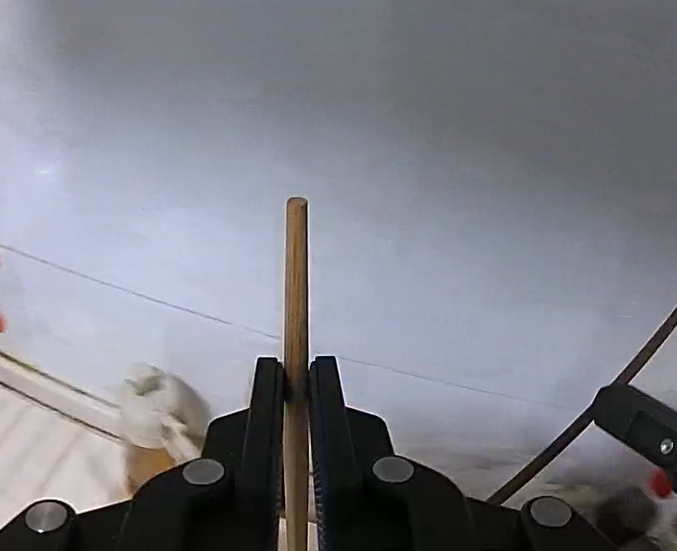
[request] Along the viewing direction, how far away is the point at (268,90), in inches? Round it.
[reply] 11 in
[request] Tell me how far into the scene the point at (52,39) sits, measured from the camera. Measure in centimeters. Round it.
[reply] 29 cm
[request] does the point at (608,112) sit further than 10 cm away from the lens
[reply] Yep
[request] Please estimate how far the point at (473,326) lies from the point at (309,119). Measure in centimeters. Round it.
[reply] 19 cm
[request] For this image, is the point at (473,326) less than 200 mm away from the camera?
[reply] Nope
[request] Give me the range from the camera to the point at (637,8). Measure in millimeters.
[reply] 222 mm
